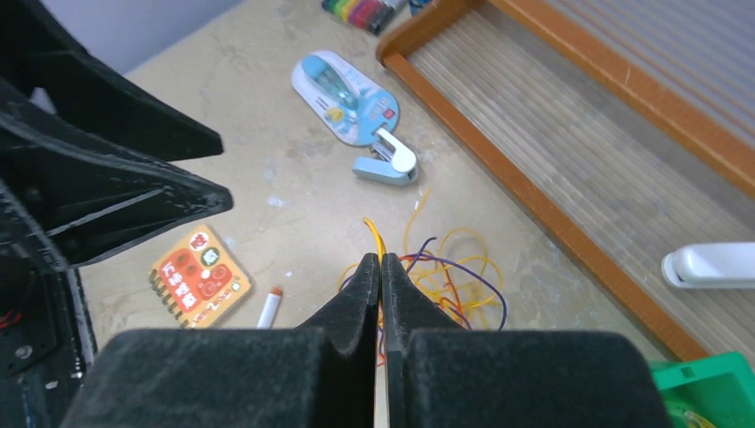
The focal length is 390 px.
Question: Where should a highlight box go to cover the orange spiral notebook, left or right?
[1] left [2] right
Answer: 1

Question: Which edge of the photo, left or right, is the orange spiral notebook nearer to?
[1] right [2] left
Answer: 2

